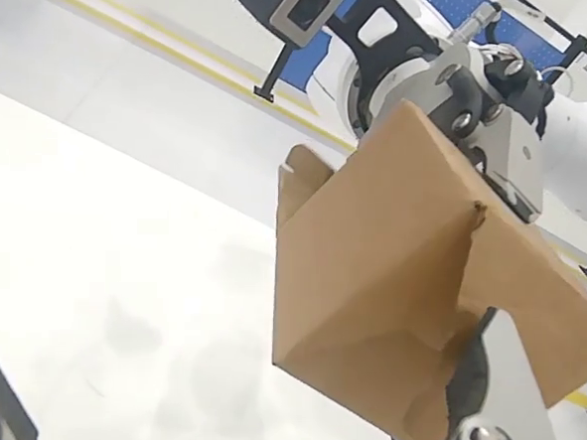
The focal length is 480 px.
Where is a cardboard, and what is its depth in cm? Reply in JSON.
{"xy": [398, 247], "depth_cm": 13.2}
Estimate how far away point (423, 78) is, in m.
0.227
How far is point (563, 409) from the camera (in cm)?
199.8
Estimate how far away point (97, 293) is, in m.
0.421
